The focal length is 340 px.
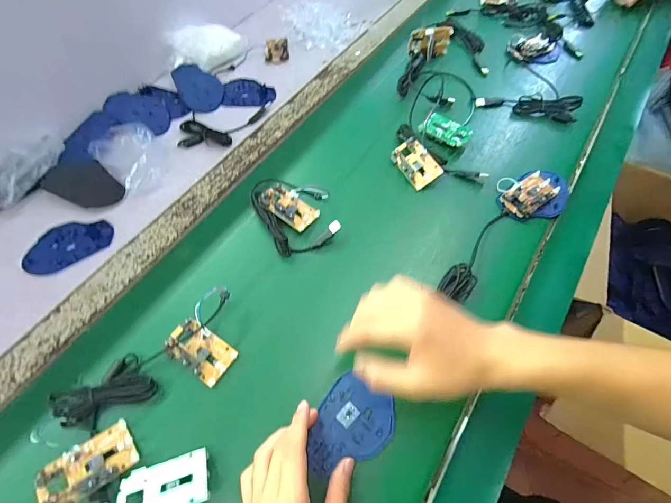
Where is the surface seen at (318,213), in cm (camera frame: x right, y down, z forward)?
(-2.3, -5.3, 47.6)

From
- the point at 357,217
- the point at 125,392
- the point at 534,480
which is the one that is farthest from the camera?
the point at 534,480

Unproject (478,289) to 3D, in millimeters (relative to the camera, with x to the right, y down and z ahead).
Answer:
(176, 47, 416)

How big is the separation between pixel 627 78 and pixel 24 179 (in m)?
1.011

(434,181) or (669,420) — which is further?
(434,181)

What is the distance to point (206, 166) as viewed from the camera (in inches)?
20.49

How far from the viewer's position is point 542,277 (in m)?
0.426

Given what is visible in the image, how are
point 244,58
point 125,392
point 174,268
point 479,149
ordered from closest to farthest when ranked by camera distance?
point 125,392 < point 174,268 < point 479,149 < point 244,58

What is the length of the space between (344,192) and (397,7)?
53.6cm

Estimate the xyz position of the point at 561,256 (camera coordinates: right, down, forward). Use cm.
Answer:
(29.4, 0.7, 44.1)

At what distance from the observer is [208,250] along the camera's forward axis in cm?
44.9

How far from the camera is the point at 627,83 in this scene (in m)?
0.614

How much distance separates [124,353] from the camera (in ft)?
1.255

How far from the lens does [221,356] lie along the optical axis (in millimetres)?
382

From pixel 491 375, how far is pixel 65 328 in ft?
1.509

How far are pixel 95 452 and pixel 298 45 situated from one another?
0.716 m

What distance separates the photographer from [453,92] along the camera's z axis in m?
0.603

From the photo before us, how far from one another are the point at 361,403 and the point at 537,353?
17.7cm

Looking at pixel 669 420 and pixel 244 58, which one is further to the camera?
pixel 244 58

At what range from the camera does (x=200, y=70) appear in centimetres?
62.5

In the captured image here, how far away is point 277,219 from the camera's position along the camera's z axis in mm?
456

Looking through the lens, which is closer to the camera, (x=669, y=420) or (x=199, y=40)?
(x=669, y=420)

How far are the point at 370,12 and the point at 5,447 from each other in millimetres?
921
